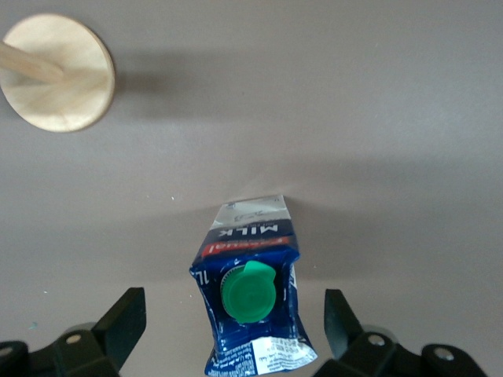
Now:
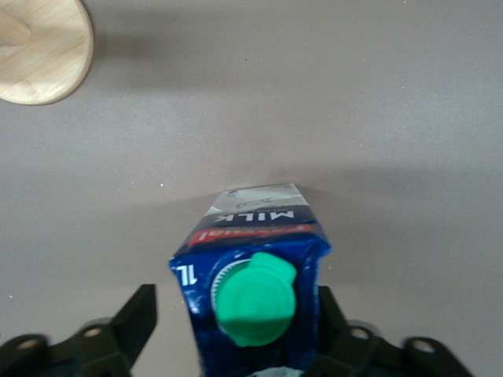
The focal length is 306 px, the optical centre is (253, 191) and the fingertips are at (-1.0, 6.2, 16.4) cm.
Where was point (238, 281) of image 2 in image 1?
[237, 281]
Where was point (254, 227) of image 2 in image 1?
[248, 240]
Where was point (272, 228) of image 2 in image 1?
[261, 240]
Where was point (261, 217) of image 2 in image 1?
[253, 231]
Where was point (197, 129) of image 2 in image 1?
[202, 151]
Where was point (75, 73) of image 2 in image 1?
[100, 106]
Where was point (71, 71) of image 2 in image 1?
[97, 104]
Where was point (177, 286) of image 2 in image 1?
[196, 285]
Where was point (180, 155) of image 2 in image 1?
[188, 174]
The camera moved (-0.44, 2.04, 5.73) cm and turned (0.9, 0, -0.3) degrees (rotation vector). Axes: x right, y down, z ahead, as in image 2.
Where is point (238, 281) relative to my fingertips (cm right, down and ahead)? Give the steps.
In image 1: (237, 281)
Lens distortion: small
Without the rotation = (237, 281) rotated by (-0.9, 0, 0.3) degrees = (236, 286)
Disparity in y = 286 - 281 = 5 px, too small to triangulate
Depth by eye ≈ 11.3 cm
Right of the camera = (x - centre x) * depth / focal length = (238 - 253) * 11.3 / 306 = -0.6 cm
Down from the camera = (y - centre y) * depth / focal length = (281 - 191) * 11.3 / 306 = 3.3 cm
From the fingertips = (right, down, depth) - fingertips = (-0.6, 3.3, 11.3) - (-1.0, 6.2, 16.4) = (0.4, -2.9, -5.1) cm
Would closing now pinch that exact spot? no
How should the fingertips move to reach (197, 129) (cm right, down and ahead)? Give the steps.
In image 1: (202, 151)
Lens distortion: small
Without the rotation = (202, 151) rotated by (-0.9, 0, 0.3) degrees = (202, 156)
Disparity in y = 156 - 129 = 27 px
Pixels from centre = 156 - 191 = -35 px
Depth = (focal length * move down - pixels from centre * move ahead) / disparity = (306 * 2.04 - (-35) * 5.73) / 27 = (624.24 - (-200.55)) / 27 = 824.79 / 27 = 30.5 cm
Right of the camera = (x - centre x) * depth / focal length = (197 - 253) * 30.5 / 306 = -5.6 cm
Down from the camera = (y - centre y) * depth / focal length = (129 - 191) * 30.5 / 306 = -6.2 cm
From the fingertips = (right, down, depth) - fingertips = (-5.6, -6.2, 30.5) - (-1.0, 6.2, 16.4) = (-4.6, -12.4, 14.1) cm
Would closing now pinch that exact spot? no
